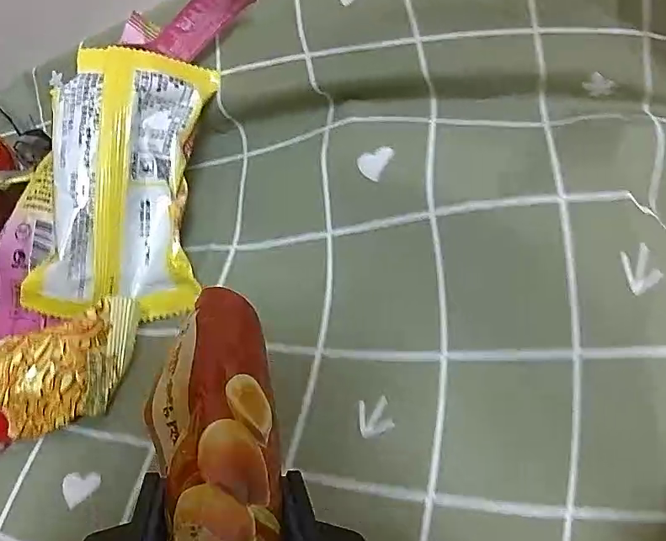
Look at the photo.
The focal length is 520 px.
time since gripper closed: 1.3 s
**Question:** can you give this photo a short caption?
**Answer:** gripper holding a packaged snack

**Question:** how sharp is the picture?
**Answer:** it's a bit soft and grainy, so the small print on the packets is hard to read.

**Question:** Find the real distance, not the image one, between point x=472, y=220 and point x=266, y=249. Report lengths in inches. Use a full sentence.
**Answer:** The direct distance between point x=472, y=220 and point x=266, y=249 works out to 4 inches.

**Question:** how far the red snack packet @ x=221, y=469 from the green checked cloth @ x=516, y=267
Report lengths in inches. Use a full sentence.
**Answer:** The real-world distance between the red snack packet @ x=221, y=469 and the green checked cloth @ x=516, y=267 is approximately 5 inches.

**Question:** Quick one: depth of point x=551, y=173 in inches? Tell me briefly.
**Answer:** Point x=551, y=173 sits 7 inches from the camera.

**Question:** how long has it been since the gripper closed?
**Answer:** 1.3 s

**Question:** So how much further back is the green checked cloth @ x=516, y=267 than the red snack packet @ x=221, y=469, then in inches? Use a full sentence.
**Answer:** Relative to the camera, the green checked cloth @ x=516, y=267 is deeper than the red snack packet @ x=221, y=469 by 3 inches.

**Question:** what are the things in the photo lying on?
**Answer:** they're on a wrinkled green cloth with white grid lines, hearts and arrows.

